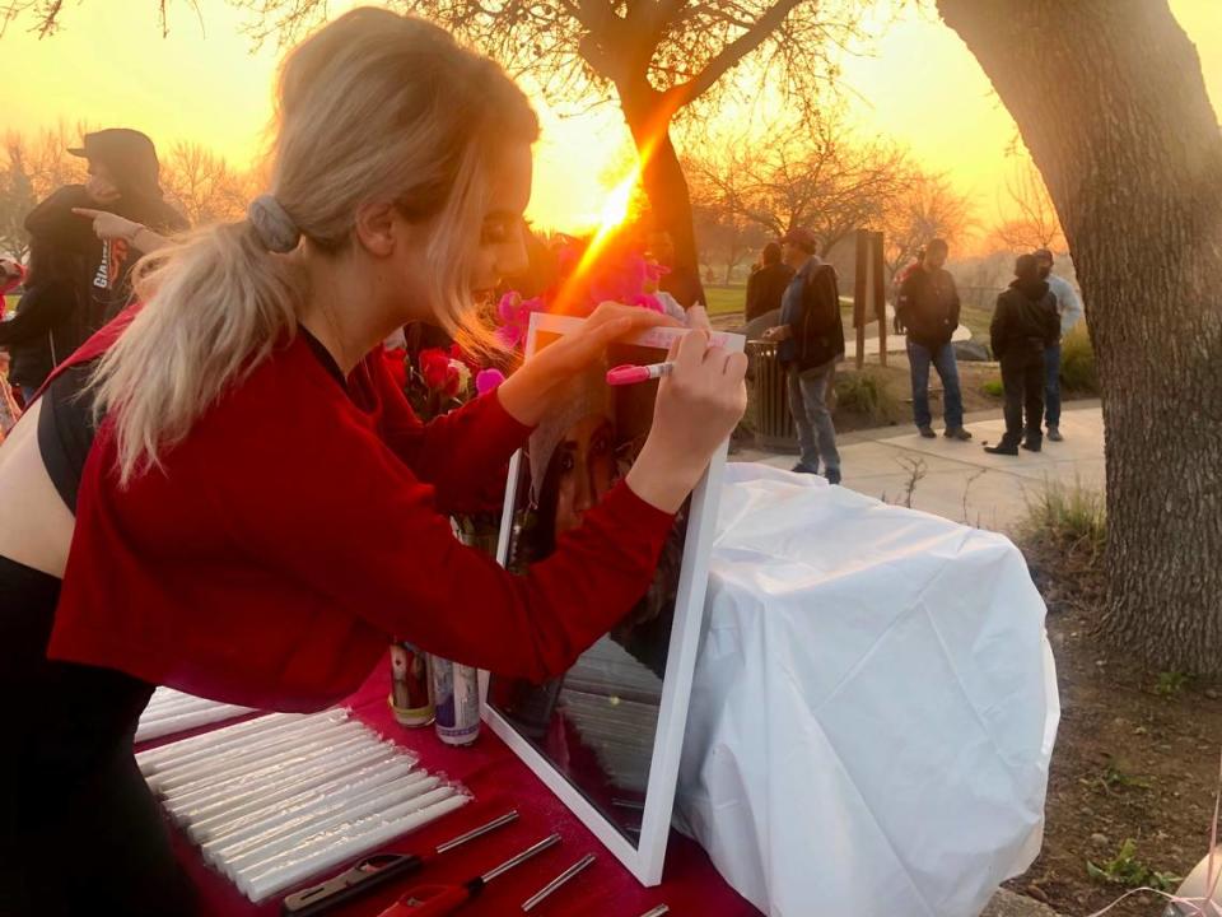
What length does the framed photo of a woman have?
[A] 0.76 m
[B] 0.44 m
[A]
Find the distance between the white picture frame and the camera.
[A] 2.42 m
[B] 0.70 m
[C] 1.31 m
[C]
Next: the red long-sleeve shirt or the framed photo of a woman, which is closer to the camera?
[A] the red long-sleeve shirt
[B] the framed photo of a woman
[A]
